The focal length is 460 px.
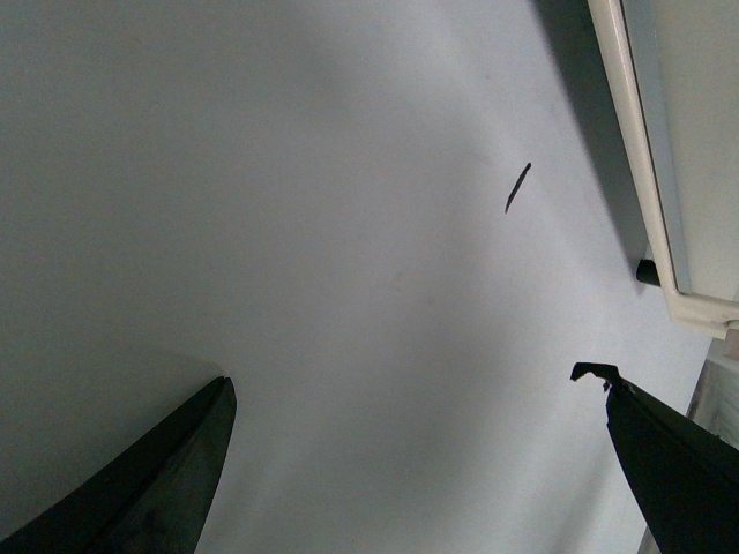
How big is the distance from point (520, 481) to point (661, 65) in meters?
0.20

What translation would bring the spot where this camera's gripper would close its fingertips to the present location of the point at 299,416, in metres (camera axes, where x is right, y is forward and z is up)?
(-0.026, 0.015, -0.012)

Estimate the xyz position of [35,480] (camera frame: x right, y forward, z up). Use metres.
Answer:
(-0.057, 0.078, -0.034)

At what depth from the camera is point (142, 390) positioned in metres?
0.09

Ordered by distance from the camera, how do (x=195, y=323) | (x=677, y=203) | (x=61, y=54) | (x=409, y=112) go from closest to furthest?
1. (x=61, y=54)
2. (x=195, y=323)
3. (x=409, y=112)
4. (x=677, y=203)

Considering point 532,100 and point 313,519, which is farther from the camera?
point 532,100

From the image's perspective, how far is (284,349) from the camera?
0.356ft

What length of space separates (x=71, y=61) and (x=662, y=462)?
11.6cm

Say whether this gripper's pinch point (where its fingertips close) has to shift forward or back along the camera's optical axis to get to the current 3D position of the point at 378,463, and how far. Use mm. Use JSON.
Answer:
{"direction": "forward", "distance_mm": 44}

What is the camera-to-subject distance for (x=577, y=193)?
0.679 feet

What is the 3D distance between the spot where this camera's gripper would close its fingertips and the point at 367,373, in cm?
3.2

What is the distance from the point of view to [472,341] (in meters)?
0.17

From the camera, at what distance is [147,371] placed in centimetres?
8.7

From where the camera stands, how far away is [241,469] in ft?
0.35

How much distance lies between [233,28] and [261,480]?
9.8 cm

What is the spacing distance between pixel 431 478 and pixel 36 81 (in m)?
0.17

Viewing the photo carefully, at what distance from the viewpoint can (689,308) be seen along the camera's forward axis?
0.857 ft

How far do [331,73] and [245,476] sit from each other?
94mm

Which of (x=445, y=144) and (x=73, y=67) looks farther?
(x=445, y=144)

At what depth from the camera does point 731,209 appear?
0.17 m

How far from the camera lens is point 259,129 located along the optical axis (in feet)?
0.30

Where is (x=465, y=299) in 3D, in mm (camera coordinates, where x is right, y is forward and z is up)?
(34, 161, -5)

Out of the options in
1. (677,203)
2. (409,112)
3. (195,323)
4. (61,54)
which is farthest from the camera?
(677,203)

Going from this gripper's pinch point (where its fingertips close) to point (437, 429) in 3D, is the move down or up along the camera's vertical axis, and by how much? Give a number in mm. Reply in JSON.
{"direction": "down", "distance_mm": 32}

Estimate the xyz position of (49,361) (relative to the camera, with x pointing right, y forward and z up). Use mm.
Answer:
(-53, 75, -13)

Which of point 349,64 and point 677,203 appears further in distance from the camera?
point 677,203

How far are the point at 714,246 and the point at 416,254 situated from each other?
15.0cm
